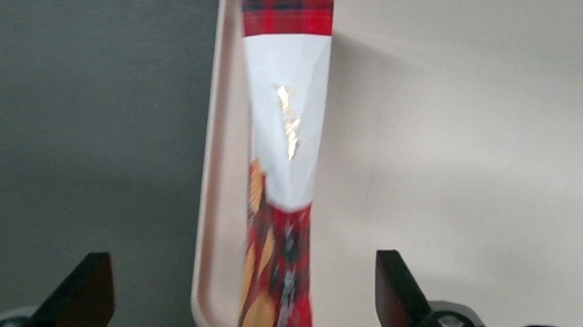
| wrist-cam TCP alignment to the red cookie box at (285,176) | Right 1.7 cm / up 2.1 cm. |
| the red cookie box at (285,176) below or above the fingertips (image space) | Above. |
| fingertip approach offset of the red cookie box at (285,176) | 2.6 cm. |
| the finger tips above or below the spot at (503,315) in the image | Above. |
